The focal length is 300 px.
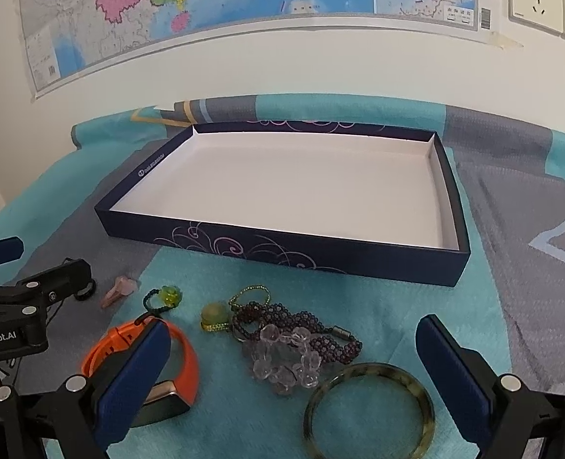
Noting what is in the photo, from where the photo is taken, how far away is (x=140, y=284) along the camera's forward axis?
203mm

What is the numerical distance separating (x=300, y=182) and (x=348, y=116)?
150 mm

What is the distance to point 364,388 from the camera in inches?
5.17

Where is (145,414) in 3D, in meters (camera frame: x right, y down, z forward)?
(-0.069, 0.090, 0.117)

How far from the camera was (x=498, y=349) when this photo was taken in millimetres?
129

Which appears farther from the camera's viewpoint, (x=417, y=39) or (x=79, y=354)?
(x=417, y=39)

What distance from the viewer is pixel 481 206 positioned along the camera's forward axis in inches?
8.91

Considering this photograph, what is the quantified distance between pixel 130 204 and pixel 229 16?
0.288 m

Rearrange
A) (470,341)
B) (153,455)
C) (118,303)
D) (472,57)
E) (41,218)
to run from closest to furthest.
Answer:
(153,455)
(470,341)
(118,303)
(472,57)
(41,218)

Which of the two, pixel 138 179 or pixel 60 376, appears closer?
pixel 60 376

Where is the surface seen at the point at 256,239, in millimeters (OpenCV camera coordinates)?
(-17, 7, 193)

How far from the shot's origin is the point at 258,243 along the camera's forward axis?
0.640 ft

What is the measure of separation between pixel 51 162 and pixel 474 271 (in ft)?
3.082

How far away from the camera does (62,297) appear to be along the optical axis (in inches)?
5.07

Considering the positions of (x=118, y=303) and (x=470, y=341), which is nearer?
(x=470, y=341)

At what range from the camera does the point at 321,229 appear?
226 millimetres

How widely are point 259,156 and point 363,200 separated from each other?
5.33 inches

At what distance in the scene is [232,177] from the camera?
299 mm

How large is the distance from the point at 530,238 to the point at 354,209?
158 mm

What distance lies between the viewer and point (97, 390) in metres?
0.062

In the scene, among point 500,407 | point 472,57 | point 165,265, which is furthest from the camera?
point 472,57

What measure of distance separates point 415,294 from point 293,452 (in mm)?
116

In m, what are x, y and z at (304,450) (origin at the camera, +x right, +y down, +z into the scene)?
(0.009, 0.101, 0.110)
